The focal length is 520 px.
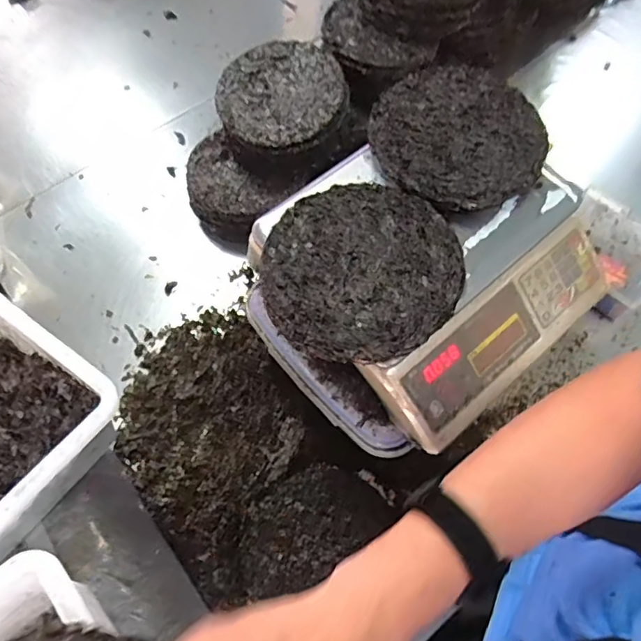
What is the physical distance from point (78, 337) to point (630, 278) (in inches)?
35.20

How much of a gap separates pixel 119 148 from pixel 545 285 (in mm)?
860

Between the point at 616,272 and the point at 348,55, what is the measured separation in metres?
0.56

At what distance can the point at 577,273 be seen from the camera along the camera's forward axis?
63.7 centimetres

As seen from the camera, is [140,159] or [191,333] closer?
[191,333]

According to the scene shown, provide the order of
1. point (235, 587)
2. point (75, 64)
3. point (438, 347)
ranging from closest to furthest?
point (438, 347) < point (235, 587) < point (75, 64)

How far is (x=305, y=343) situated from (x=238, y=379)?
311mm

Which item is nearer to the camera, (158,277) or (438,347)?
(438,347)

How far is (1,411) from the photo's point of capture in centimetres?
60.6

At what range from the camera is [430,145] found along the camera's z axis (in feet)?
2.00

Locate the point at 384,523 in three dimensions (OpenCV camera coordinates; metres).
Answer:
(0.085, 0.270, 0.686)

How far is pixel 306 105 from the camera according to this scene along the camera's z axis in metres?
0.83

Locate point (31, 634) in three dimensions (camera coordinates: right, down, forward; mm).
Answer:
(-282, 307, 513)

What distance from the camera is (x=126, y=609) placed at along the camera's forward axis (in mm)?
545

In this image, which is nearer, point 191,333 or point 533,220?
point 533,220

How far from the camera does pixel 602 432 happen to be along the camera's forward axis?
297 millimetres

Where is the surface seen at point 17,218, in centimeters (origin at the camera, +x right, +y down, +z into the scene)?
(-56.0, -18.7, 98.2)

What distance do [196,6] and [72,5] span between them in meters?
0.30

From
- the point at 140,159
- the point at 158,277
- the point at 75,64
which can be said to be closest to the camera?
the point at 158,277

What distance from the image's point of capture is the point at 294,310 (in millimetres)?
527

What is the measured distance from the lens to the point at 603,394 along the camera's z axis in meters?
0.32

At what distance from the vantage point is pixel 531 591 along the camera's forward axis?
1.429 feet

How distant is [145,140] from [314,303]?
2.371ft
